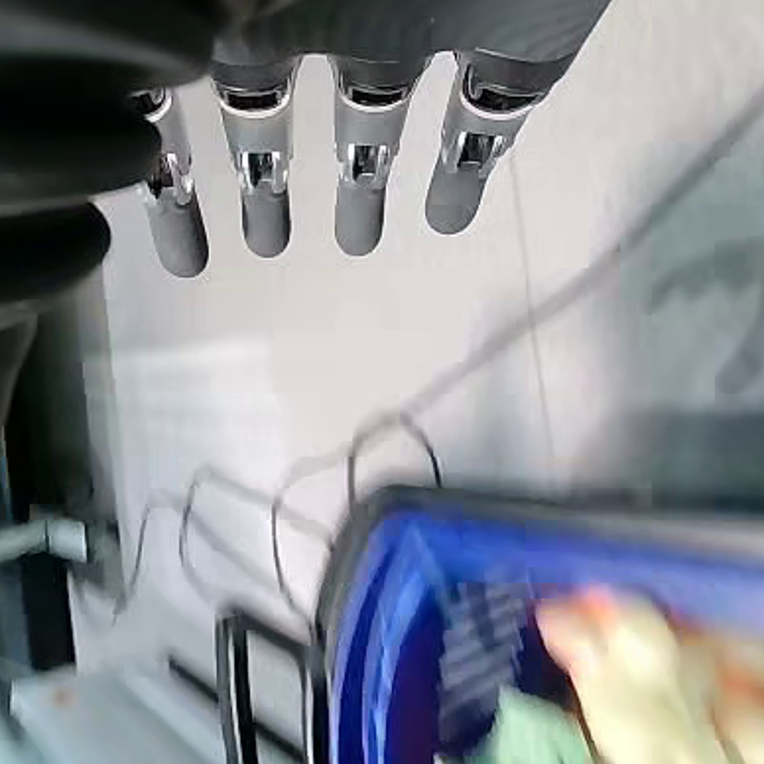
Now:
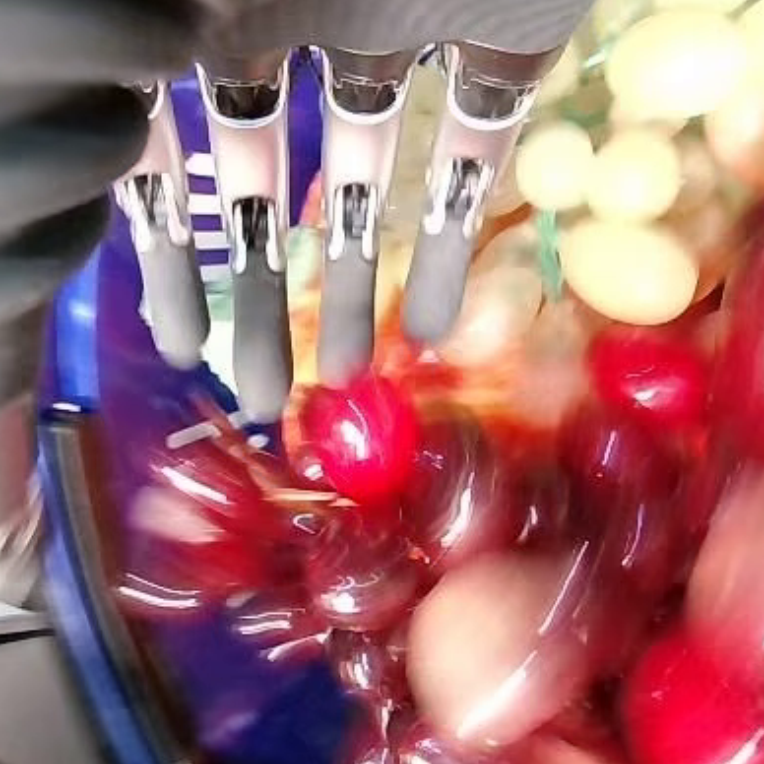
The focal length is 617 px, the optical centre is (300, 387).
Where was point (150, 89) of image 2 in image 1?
on the gripper
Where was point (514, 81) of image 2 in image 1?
on the gripper
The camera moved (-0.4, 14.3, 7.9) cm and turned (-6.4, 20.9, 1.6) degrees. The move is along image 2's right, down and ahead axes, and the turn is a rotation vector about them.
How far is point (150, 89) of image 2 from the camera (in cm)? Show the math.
Same point in image 1: it moves with the camera, so can't triangulate
Depth by eye ≈ 6.2 cm
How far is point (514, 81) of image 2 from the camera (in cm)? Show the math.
Same point in image 1: it moves with the camera, so can't triangulate
Depth by eye ≈ 9.2 cm
